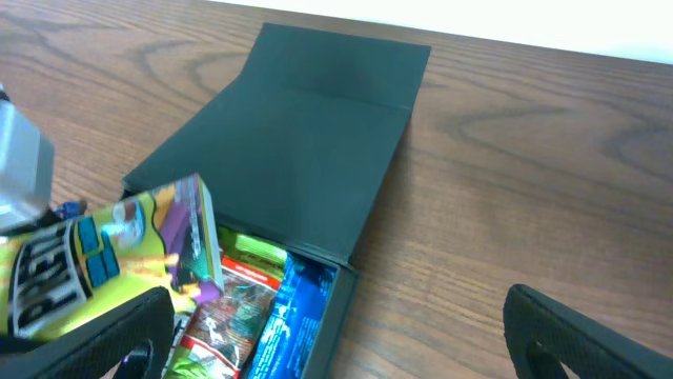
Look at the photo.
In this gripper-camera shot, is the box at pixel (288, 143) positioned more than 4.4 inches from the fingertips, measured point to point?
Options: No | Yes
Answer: Yes
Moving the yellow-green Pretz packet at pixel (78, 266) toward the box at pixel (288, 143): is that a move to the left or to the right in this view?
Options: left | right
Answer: right
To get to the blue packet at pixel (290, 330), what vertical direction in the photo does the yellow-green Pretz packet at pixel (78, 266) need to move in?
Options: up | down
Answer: down
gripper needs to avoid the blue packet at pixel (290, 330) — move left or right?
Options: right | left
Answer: right
